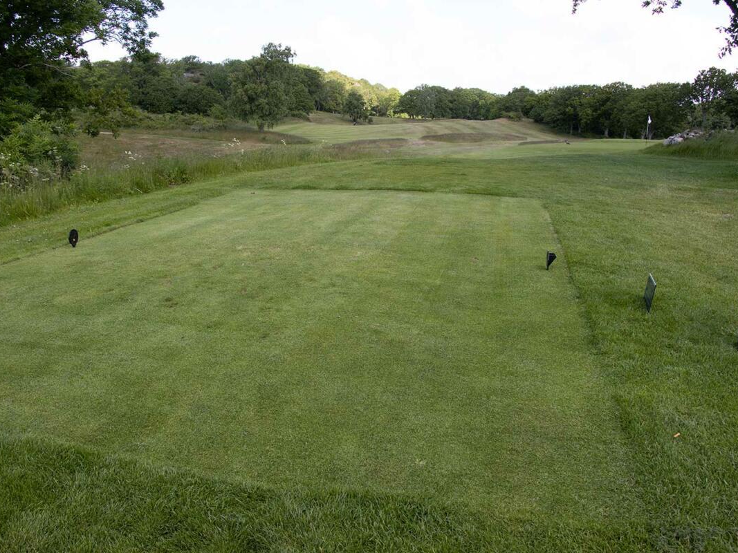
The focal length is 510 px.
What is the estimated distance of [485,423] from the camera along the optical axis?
2.46m

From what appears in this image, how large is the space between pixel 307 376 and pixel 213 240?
3.48 m

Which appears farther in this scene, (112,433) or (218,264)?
(218,264)

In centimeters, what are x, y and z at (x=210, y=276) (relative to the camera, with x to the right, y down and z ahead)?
(-145, 0, 458)

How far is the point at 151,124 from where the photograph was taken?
136 feet

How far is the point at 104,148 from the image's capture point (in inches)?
1122

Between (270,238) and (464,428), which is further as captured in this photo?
(270,238)

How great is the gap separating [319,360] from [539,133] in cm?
5383

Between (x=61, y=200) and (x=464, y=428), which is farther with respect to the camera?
(x=61, y=200)

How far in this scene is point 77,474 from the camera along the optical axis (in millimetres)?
2089

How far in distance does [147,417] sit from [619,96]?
2737 inches

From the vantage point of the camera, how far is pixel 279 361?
304cm

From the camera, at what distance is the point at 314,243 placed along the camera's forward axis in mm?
5678

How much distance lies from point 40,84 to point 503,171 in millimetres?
15229

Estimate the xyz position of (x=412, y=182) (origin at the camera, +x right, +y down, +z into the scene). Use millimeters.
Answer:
(888, -1926, 10450)

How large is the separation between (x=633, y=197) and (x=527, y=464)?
8.88 m

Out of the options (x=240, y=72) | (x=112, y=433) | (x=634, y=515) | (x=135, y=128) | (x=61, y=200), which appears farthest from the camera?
(x=240, y=72)

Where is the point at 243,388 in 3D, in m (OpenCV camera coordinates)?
(-0.68, 0.61, 2.74)

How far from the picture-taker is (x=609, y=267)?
198 inches

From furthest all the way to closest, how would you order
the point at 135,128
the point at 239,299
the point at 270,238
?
the point at 135,128
the point at 270,238
the point at 239,299

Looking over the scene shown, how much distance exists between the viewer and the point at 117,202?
8.97 metres

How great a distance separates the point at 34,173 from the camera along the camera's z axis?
30.2ft

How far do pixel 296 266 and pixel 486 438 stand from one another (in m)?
2.94
